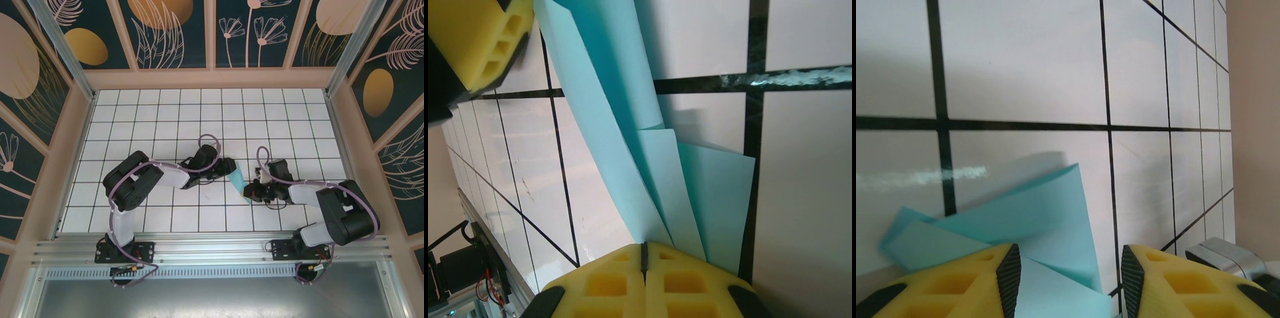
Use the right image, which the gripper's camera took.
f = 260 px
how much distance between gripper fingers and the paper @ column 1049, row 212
That's about 3.0cm.
